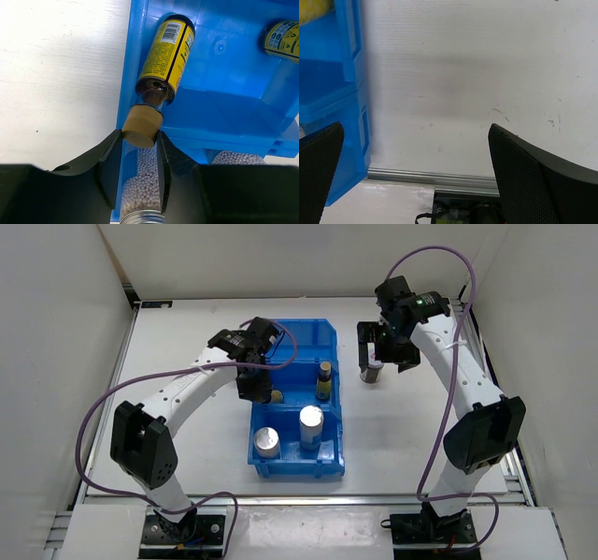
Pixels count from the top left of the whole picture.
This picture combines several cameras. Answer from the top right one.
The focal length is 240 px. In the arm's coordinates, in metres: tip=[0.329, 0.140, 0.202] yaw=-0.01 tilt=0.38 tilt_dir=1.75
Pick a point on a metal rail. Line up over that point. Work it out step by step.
Metal rail: at (432, 178)
Going straight down, the gripper lands at: (432, 40)
Offset right in the picture ≈ 0.004 m
Offset up in the picture ≈ -0.258 m
Picture right, in the arm's axes = (cos(yaw), sin(yaw)) = (cos(-0.01), sin(-0.01)) = (1.000, -0.010)
Picture up, in the arm's axes = (-sin(yaw), cos(yaw)) = (0.010, 1.000)
Move = offset right * picture right + offset up * picture up = 0.004 * (1.000, -0.010) + (-0.258) * (0.010, 1.000) = (0.001, -0.258) m
Target = tip + move = (0.329, 0.140) + (0.001, -0.258) = (0.330, -0.118) m
Distance to move = sqrt(0.001^2 + (-0.258)^2) = 0.258 m
Lined up before the move (within 0.02 m)? 0.258 >= 0.02, so no
